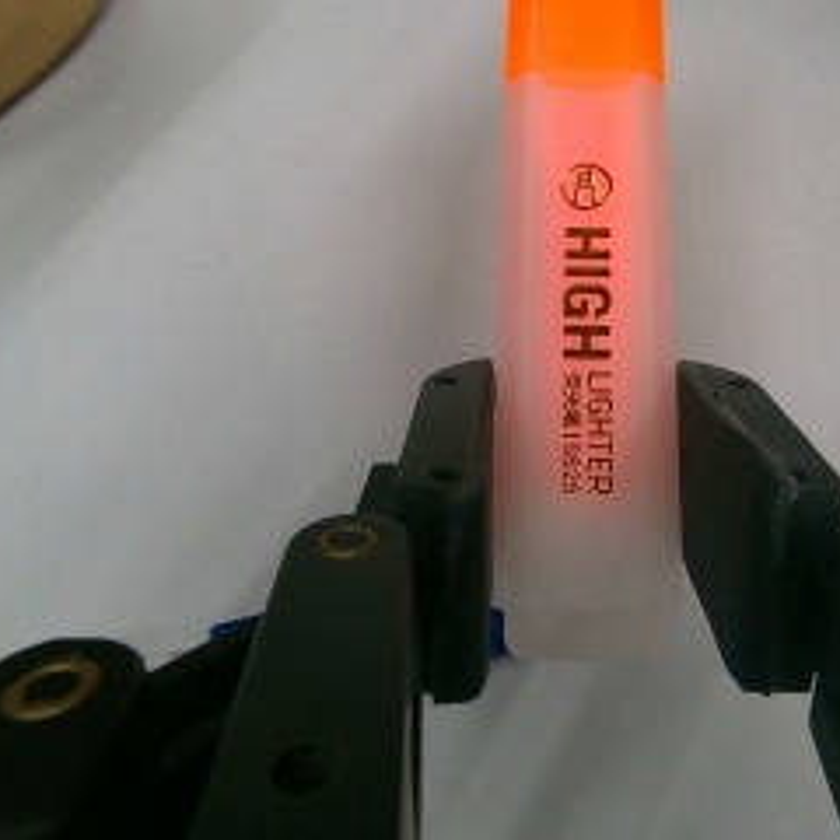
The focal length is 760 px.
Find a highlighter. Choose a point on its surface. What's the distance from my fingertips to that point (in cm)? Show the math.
Where the fingertips would meet: pixel (598, 433), depth ≈ 11.2 cm
Highlighter: pixel (586, 544), depth ≈ 9.2 cm
Forward = object depth - fingertip depth = 9.2 - 11.2 = -2.0 cm
Right of the fingertips ≈ -0.3 cm
Down from the fingertips ≈ 1.3 cm
Total distance = sqrt(forward^2 + right^2 + down^2) = sqrt((-2.0)^2 + (-0.3)^2 + 1.3^2) = 2.4 cm
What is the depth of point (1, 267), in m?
0.152
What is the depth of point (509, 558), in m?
0.093
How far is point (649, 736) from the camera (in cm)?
13.1
